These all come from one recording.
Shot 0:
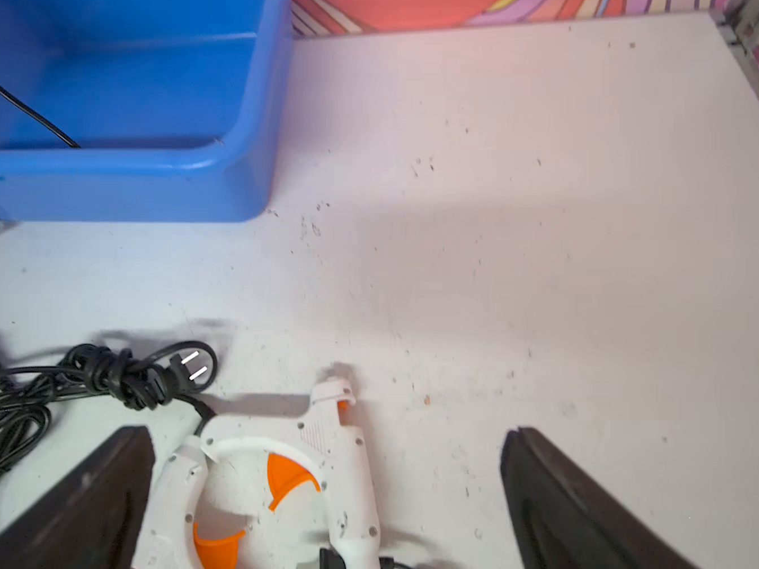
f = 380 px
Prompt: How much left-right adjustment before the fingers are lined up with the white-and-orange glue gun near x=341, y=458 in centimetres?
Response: 0.4 cm right

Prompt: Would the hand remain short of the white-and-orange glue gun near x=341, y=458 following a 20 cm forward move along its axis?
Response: no

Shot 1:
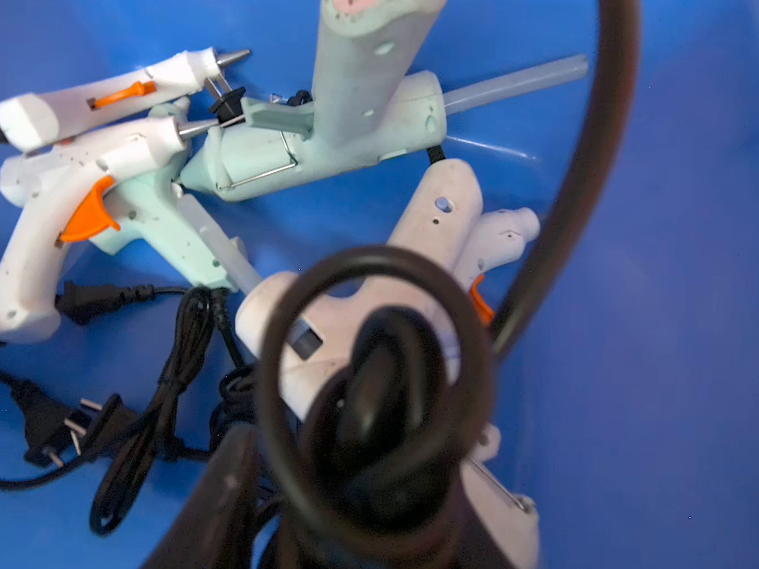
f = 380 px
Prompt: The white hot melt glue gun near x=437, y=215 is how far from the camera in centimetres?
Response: approximately 19.3 cm

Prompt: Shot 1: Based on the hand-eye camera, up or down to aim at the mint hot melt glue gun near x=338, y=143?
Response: up

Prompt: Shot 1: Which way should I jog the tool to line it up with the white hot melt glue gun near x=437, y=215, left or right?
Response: right

